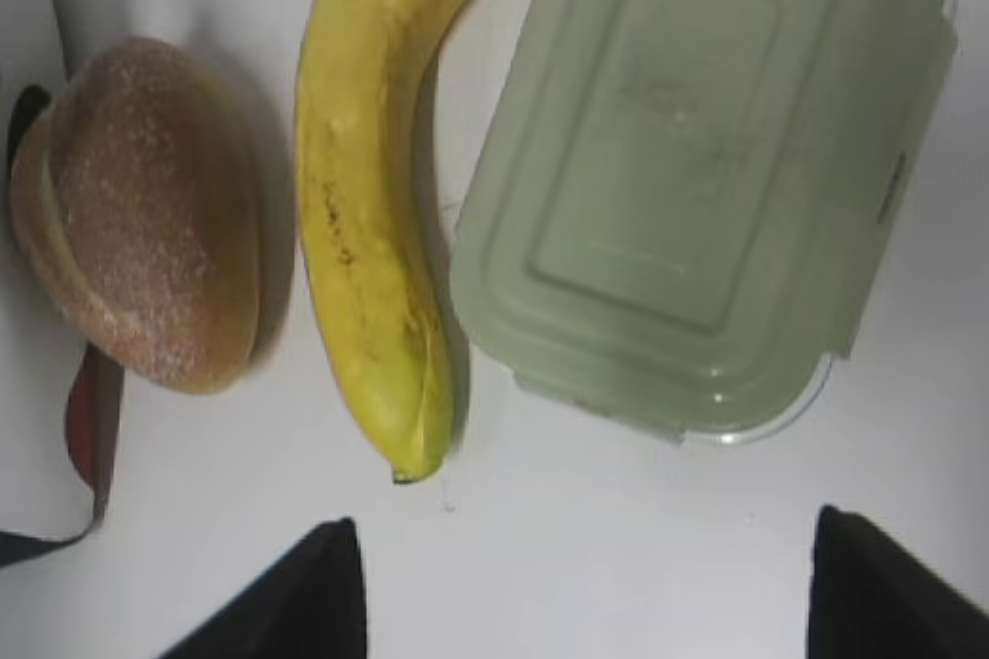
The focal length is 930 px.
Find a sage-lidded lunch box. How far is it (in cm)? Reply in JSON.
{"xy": [712, 185], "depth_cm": 22.7}
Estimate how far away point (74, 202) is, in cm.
27.4
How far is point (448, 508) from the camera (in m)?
0.305
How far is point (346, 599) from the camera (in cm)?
11.0
